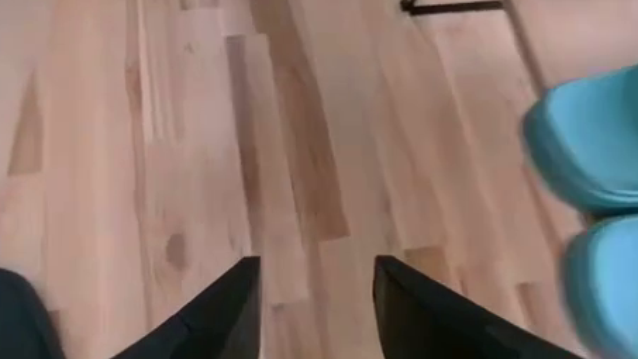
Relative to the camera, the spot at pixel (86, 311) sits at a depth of thirty-six centimetres.
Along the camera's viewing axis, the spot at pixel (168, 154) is forty-two centimetres out.
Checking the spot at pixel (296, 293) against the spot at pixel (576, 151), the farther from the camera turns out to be the spot at pixel (296, 293).
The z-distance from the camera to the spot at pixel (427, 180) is forty-four centimetres.
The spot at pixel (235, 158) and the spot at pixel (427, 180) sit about eighteen centimetres from each other.
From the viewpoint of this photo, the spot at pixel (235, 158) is forty-two centimetres away.
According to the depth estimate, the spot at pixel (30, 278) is thirty-six centimetres from the camera.
